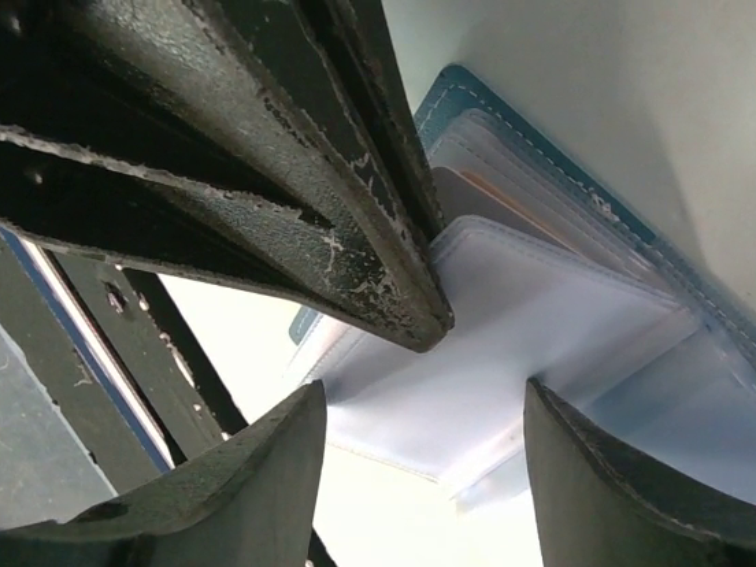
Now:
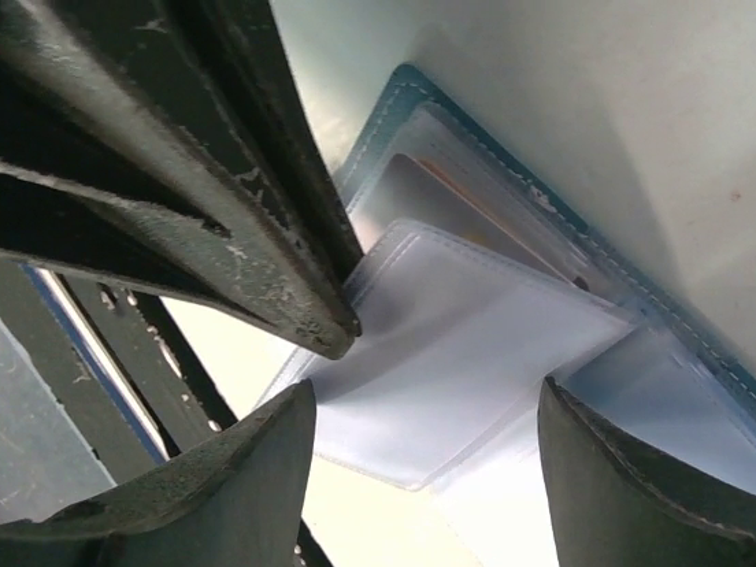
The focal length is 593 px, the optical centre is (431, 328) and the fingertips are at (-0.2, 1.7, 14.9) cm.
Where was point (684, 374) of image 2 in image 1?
[744, 394]
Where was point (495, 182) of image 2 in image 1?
[548, 191]
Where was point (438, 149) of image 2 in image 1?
[484, 159]
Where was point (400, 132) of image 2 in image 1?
[441, 140]
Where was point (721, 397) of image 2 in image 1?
out of view
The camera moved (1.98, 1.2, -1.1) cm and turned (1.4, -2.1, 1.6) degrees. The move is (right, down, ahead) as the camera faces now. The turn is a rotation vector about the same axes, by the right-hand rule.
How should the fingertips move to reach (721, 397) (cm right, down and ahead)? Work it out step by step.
In image 1: out of view, so can't triangulate
Estimated depth ≈ 13.0 cm
Right of the camera = (x - centre x) × depth / focal length = (721 - 431) × 13.0 / 593 = 6.4 cm
Down from the camera = (y - centre y) × depth / focal length = (397 - 328) × 13.0 / 593 = 1.5 cm
Offset = (right, down, depth) - fingertips = (6.4, 1.5, 13.0) - (-0.2, 1.7, 14.9) = (6.6, -0.2, -1.9) cm
Is that point where the fingertips would close? no
